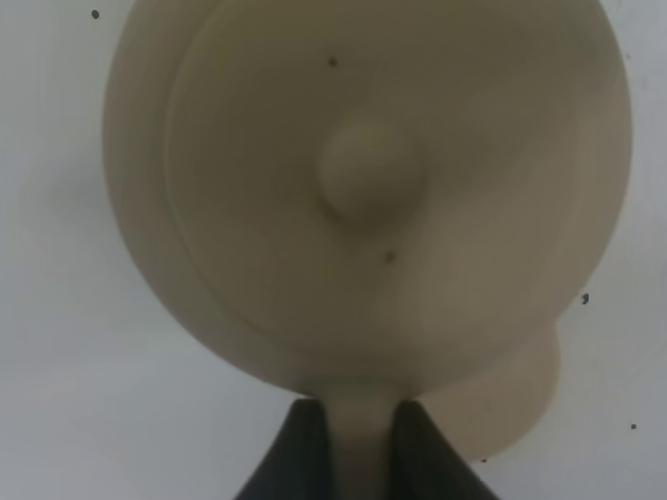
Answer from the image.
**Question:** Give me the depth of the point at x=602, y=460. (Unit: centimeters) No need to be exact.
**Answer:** 31

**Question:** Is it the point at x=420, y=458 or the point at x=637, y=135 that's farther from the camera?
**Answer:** point at x=637, y=135

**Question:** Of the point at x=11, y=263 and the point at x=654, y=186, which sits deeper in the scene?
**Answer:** point at x=11, y=263

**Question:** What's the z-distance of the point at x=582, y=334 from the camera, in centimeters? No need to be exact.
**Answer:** 28

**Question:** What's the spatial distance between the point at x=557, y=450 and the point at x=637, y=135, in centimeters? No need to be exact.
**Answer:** 15

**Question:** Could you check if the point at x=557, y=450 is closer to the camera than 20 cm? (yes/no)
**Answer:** No

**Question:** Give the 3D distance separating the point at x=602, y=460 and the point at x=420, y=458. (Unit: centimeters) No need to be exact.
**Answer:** 25

